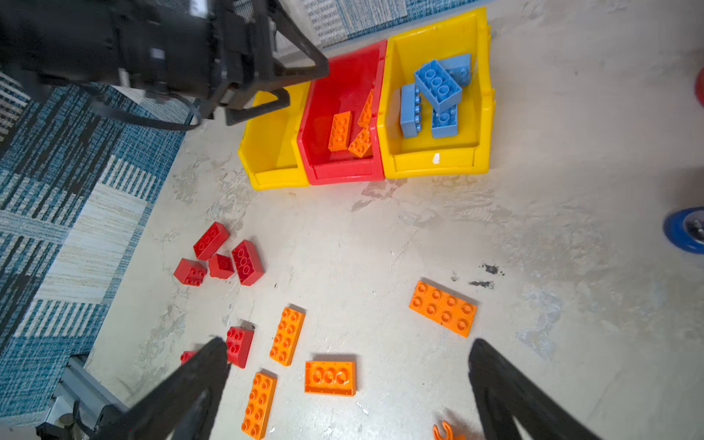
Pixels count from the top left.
Question: Would a person carrying the orange brick at 292,318 over to the orange lego at 433,303 have to move it toward the right or the left side of the photo?
Answer: Right

Question: Do you think the orange lego at 433,303 is narrow enough for the gripper fingers if they open to 5 cm?
Answer: Yes

